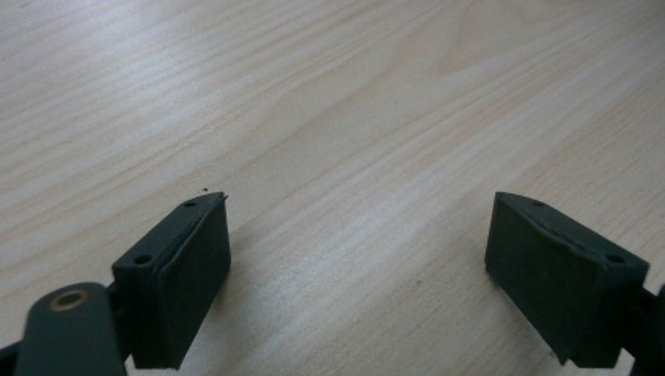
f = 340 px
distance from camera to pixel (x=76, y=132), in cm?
12.8 centimetres
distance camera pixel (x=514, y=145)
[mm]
129 millimetres
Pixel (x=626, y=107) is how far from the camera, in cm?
13.9 centimetres
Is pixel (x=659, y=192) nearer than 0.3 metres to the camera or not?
yep
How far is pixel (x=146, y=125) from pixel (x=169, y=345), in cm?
9.5 centimetres
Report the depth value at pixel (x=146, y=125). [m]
0.130 metres
